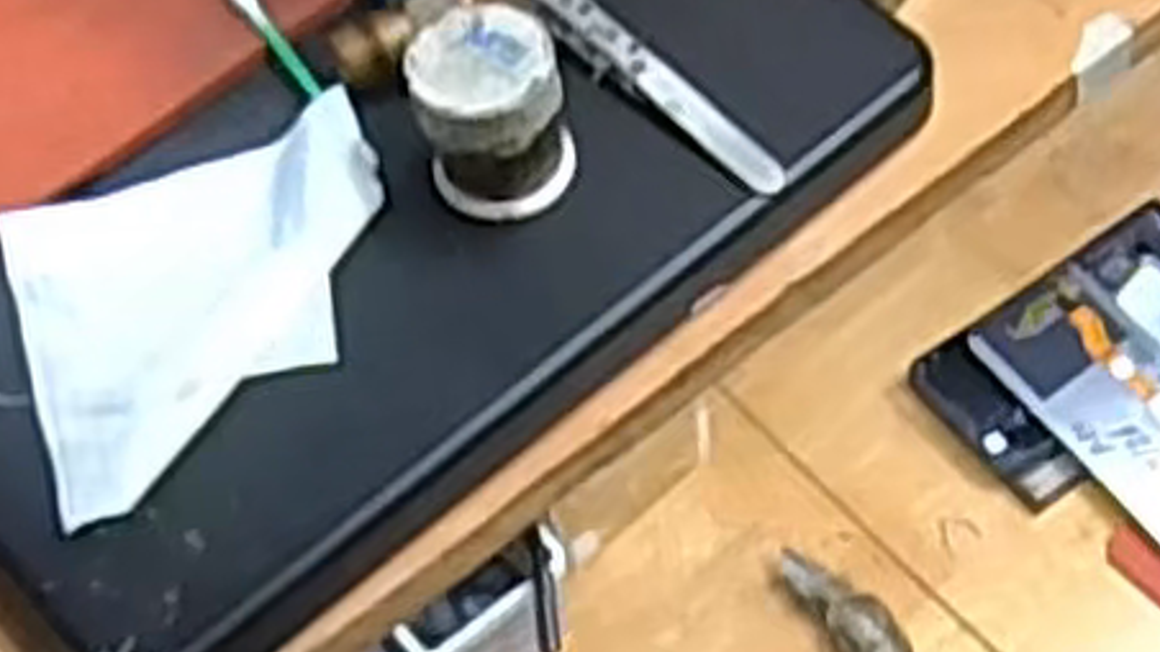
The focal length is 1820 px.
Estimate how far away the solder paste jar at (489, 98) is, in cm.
44.3
